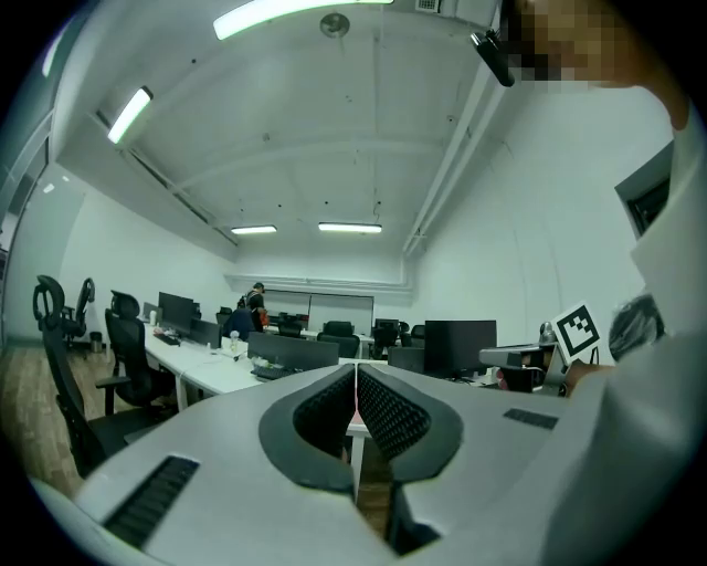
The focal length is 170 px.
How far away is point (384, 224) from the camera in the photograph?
3.697 m

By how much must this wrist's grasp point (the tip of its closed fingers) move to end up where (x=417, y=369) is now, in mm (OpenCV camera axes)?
(439, 589, 992)

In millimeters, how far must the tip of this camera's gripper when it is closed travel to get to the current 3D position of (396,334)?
3317

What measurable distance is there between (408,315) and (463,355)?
10.439ft

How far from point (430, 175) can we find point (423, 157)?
0.359 metres

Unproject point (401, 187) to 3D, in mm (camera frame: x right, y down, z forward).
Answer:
(791, -1652, 2621)

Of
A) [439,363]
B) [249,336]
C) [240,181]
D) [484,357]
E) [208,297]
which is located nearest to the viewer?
[484,357]

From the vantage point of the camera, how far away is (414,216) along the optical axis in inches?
130.47

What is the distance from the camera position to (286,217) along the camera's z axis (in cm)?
352.2

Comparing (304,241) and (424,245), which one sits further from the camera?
(304,241)

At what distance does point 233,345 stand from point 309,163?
2723 mm

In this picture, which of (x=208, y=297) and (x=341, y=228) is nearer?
(x=341, y=228)

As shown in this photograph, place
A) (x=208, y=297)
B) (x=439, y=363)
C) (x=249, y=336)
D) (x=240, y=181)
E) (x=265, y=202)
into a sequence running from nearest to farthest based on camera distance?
1. (x=439, y=363)
2. (x=249, y=336)
3. (x=240, y=181)
4. (x=265, y=202)
5. (x=208, y=297)

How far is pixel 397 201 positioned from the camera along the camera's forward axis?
116.97 inches

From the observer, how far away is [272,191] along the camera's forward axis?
284.4cm

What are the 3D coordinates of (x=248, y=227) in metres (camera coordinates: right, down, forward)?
(-2.290, -1.171, 3.089)

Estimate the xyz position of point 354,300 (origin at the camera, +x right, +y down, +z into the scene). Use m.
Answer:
(-0.052, 0.479, 4.423)

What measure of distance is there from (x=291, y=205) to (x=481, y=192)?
10.970 feet

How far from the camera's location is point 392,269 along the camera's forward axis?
13.994 feet

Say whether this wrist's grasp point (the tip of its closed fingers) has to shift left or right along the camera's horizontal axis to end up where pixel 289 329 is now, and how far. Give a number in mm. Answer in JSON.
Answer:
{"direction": "left", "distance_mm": 1345}

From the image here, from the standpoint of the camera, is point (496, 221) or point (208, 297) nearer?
point (496, 221)

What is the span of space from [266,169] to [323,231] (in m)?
2.025

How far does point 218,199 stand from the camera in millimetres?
2870

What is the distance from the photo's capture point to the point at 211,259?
366.8 cm

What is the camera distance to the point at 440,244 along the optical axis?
2.749 metres

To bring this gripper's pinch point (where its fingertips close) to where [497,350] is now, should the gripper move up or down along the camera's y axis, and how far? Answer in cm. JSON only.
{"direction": "down", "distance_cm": 5.4}

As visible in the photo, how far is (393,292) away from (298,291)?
2.604 meters
